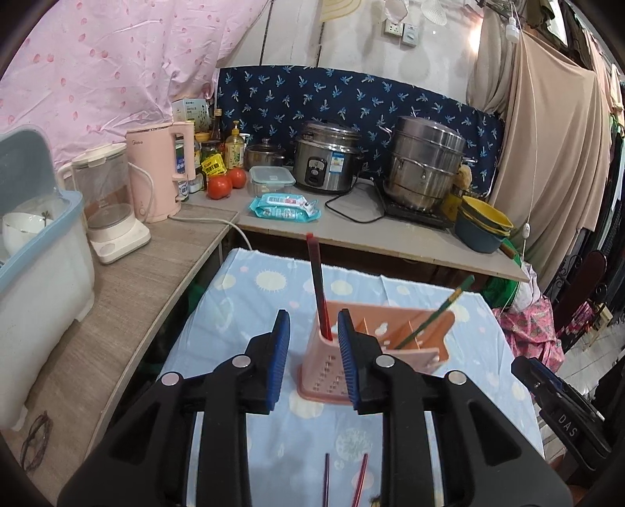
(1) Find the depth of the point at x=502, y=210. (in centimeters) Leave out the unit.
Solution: 93.5
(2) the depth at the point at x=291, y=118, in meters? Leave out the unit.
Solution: 0.992
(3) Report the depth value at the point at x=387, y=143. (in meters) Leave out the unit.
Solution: 1.017
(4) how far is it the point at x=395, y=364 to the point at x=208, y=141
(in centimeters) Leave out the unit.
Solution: 99.8
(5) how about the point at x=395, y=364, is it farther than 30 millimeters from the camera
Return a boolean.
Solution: true
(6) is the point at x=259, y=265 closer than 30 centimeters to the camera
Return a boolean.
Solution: false
